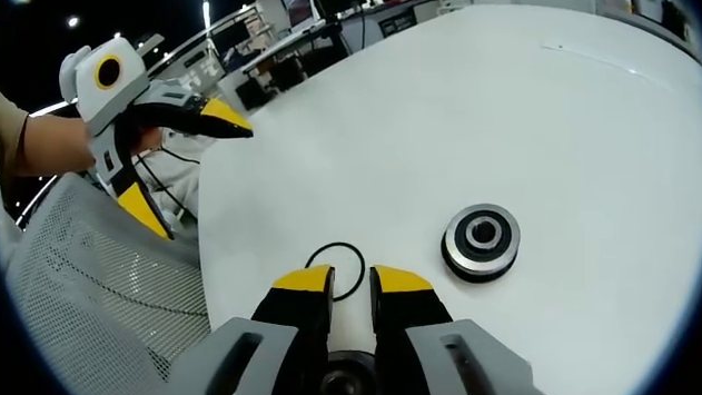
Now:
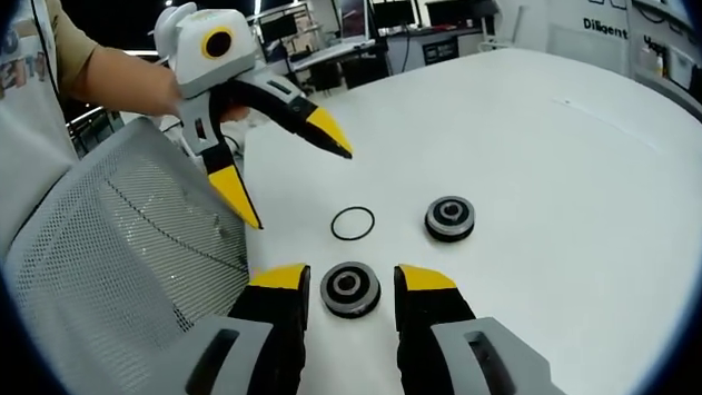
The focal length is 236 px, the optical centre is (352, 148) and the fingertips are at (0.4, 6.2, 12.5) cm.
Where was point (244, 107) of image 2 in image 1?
[154, 129]
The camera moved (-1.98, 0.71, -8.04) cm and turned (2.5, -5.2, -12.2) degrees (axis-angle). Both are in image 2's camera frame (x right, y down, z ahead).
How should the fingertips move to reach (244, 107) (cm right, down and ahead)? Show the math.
Match in image 1: (154, 129)
Lens distortion: too large to triangulate
Depth by eye ≈ 22.4 cm
Right of the camera ≈ -11.2 cm
Down from the camera ≈ -4.3 cm
Offset = (right, down, depth) - fingertips = (-11.2, -4.3, 22.4) - (0.4, 6.2, 12.5) = (-11.6, -10.5, 9.9) cm
Between the fingers? no
